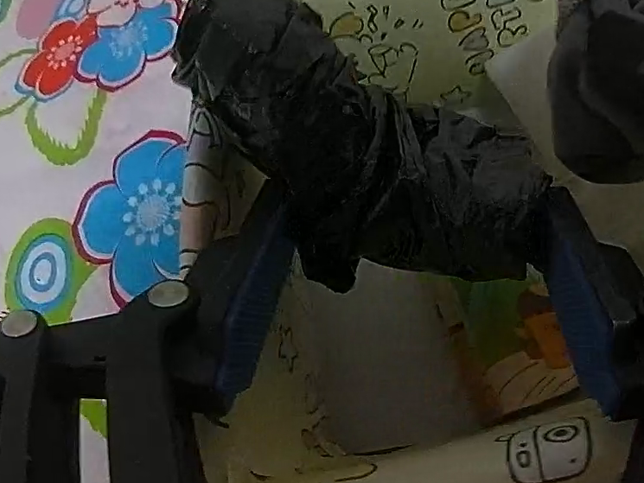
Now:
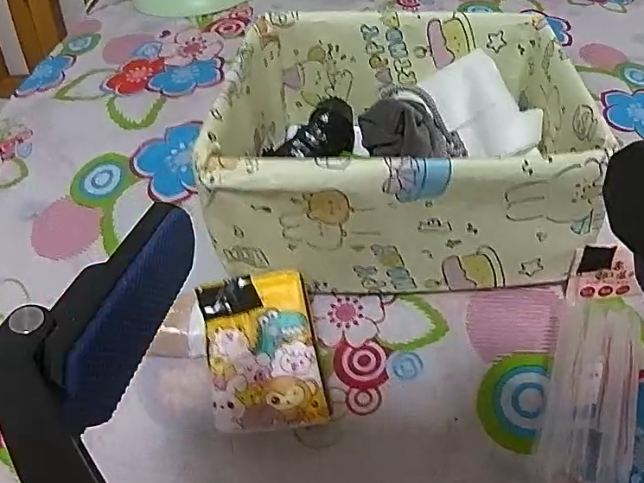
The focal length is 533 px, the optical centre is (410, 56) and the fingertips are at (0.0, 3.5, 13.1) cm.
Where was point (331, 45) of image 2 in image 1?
[374, 7]
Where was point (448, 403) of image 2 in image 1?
out of view
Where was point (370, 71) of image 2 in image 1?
[450, 37]
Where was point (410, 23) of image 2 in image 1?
out of view
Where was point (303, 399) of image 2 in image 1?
out of view
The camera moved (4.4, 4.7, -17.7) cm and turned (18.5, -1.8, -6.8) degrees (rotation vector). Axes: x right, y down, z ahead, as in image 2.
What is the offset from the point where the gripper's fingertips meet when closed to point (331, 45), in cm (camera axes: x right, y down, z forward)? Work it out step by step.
In image 1: (374, 7)
Lens distortion: small
With the camera's turn undone = (374, 7) rotated by (-18.5, 1.8, 6.8) degrees = (386, 178)
Parallax in y = 178 - 45 = 133 px
Pixels from centre = 178 - 56 = 122 px
Depth = (focal length * move down - pixels from centre * move ahead) / parallax = (533 * 4.7 - 122 * (-17.7)) / 133 = (2505.1 - (-2159.4)) / 133 = 4664.5 / 133 = 35.1 cm
Right of the camera = (x - centre x) * depth / focal length = (331 - 410) * 35.1 / 533 = -5.2 cm
Down from the camera = (y - centre y) * depth / focal length = (45 - 56) * 35.1 / 533 = -0.7 cm
From the fingertips = (right, down, depth) - fingertips = (-5.2, -0.7, 35.1) - (0.0, 3.5, 13.1) = (-5.2, -4.2, 22.0) cm
Would the fingertips close on that exact spot? no
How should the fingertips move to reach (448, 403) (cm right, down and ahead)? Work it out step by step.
In image 1: out of view, so can't triangulate
Depth by eye ~ 21.3 cm
Right of the camera ~ 1.8 cm
Down from the camera ~ 16.4 cm
From the fingertips = (right, down, depth) - fingertips = (1.8, 16.4, 21.3) - (0.0, 3.5, 13.1) = (1.8, 12.9, 8.2) cm
Would the fingertips close on that exact spot? no
